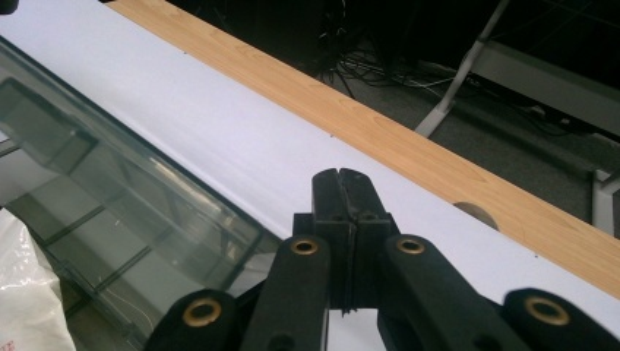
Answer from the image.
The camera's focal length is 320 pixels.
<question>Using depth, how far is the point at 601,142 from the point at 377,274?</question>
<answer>approximately 2.23 metres</answer>
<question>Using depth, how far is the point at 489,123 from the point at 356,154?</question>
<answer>approximately 1.59 metres</answer>
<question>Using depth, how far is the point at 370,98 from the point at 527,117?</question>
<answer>approximately 0.89 metres</answer>
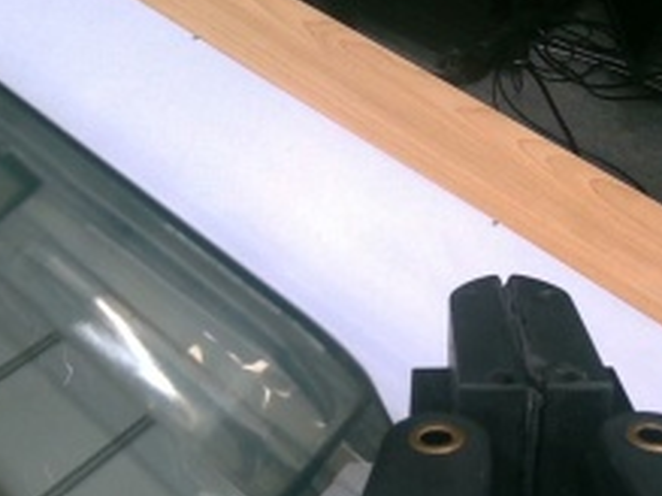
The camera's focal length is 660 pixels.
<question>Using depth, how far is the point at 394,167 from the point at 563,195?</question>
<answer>approximately 0.10 metres</answer>
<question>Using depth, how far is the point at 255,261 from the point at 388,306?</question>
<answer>approximately 0.06 metres</answer>
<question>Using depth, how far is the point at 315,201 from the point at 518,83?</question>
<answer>approximately 1.41 metres</answer>
